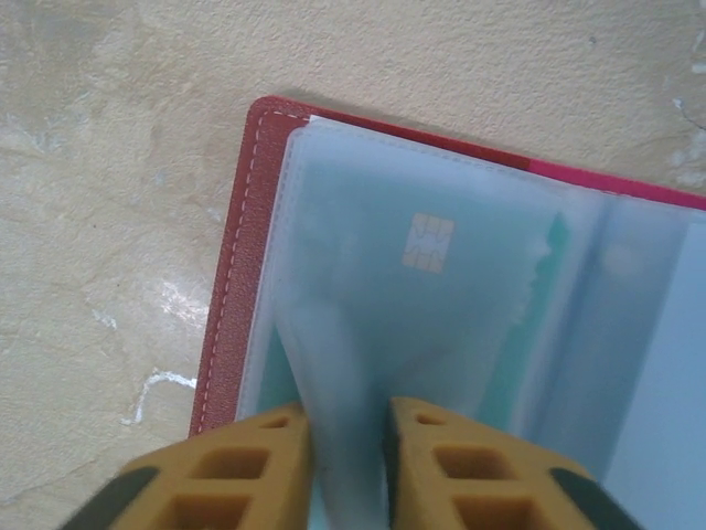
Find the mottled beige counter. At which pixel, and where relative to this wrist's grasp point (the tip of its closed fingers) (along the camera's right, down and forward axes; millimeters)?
[109,167], offset (-57, -56, 8)

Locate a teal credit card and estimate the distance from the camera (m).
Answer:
[462, 297], 0.094 m

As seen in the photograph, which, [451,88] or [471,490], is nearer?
[471,490]

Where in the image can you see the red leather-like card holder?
(234, 275)

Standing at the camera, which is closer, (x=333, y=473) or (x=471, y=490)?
(x=471, y=490)

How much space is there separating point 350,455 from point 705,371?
0.076 meters

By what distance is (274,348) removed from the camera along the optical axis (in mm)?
99

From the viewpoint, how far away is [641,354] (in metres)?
0.092

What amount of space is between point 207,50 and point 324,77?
27 mm

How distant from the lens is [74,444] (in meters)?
0.113

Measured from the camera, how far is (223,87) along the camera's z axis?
0.096 m

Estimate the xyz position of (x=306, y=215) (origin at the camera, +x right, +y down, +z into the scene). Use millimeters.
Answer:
(-9, -10, 93)

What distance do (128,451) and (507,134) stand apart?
11.9 cm

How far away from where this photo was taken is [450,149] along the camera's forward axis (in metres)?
0.091

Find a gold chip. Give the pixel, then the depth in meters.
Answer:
(430, 241), 0.092 meters

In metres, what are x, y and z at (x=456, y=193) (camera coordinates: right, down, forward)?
(0.022, -0.014, 0.090)

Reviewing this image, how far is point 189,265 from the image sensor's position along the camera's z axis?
0.336ft

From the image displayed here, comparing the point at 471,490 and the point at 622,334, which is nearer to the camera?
the point at 471,490

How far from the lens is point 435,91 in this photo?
3.56 inches

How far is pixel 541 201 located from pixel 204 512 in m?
0.081

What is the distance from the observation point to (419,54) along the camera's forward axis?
9.0cm
